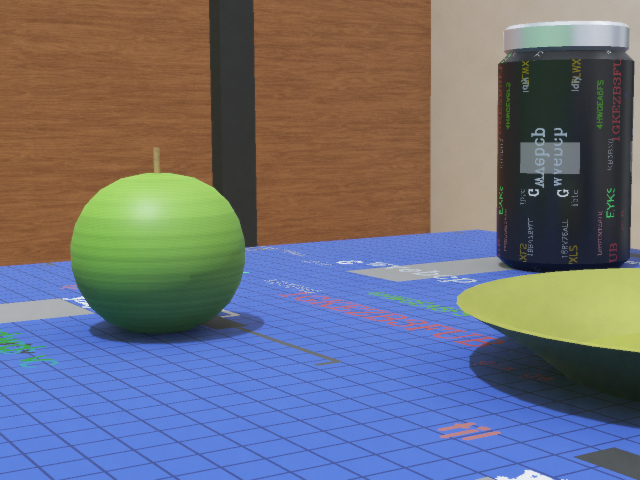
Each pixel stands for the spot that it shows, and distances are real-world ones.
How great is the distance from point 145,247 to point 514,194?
259 mm

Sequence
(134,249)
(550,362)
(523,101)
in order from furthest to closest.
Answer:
(523,101) → (134,249) → (550,362)

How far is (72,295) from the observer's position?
52.2cm

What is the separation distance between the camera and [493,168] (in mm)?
4549

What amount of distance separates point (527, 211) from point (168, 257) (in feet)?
0.83

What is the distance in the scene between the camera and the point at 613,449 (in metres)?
0.27

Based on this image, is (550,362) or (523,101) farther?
(523,101)

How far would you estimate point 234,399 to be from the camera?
324 millimetres

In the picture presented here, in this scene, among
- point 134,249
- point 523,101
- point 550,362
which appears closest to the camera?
point 550,362

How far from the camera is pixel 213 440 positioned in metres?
0.28

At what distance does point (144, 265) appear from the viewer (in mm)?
393

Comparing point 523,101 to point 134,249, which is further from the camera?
point 523,101

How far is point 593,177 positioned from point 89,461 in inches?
14.77

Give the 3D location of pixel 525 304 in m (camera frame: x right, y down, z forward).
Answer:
(0.075, 0.024, 0.393)

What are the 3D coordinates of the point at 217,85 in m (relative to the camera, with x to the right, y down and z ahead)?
(-0.177, -0.266, 1.856)

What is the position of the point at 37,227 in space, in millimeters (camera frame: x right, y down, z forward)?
(-963, -43, 3670)

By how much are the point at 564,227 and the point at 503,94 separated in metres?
0.08

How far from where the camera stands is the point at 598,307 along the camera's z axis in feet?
1.34

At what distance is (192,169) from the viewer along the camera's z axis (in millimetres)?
4044

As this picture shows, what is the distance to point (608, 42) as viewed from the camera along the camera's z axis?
568 mm

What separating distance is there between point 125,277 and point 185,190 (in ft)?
0.13

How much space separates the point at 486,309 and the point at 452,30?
4435 mm

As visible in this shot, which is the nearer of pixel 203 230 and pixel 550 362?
pixel 550 362
